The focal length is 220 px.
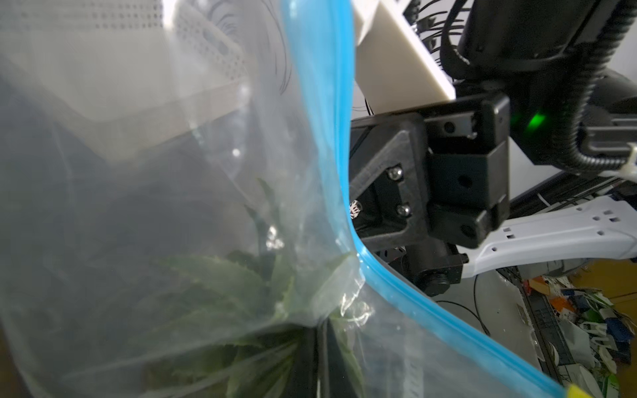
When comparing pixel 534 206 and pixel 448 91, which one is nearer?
pixel 448 91

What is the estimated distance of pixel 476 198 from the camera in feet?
0.36

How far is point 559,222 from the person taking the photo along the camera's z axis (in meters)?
0.28

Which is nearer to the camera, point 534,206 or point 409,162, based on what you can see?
point 409,162

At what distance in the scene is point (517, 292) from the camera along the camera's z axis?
67.7cm

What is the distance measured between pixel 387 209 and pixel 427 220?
0.080 feet

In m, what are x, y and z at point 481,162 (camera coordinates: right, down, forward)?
(0.076, -0.017, 0.103)

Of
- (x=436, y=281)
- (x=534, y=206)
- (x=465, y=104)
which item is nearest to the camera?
(x=465, y=104)

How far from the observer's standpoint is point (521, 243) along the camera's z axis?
0.28 m

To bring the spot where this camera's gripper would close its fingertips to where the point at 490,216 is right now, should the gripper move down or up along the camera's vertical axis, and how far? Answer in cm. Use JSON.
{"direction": "up", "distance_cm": 4.3}

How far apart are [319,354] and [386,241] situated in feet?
0.22

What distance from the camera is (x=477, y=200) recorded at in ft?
0.36

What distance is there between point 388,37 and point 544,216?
0.34 meters

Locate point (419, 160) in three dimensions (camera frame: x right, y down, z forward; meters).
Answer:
(0.053, -0.019, 0.114)

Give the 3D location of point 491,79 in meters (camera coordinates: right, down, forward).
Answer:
(0.111, -0.073, 0.141)

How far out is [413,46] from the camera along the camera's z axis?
4.03 inches

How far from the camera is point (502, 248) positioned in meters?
0.29

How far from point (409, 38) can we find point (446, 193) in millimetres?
74

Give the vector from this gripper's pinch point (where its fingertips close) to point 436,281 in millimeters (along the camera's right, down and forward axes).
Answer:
(172, 58, 223)

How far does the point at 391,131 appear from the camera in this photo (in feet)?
0.35

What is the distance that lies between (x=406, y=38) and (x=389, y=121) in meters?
0.03

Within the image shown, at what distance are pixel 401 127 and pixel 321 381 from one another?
0.325 ft

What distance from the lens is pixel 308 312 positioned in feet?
0.29

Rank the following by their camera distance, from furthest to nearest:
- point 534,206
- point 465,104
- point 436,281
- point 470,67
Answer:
point 534,206 → point 436,281 → point 470,67 → point 465,104

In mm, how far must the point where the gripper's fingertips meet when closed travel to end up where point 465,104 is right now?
116

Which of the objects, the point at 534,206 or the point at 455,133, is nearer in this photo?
the point at 455,133
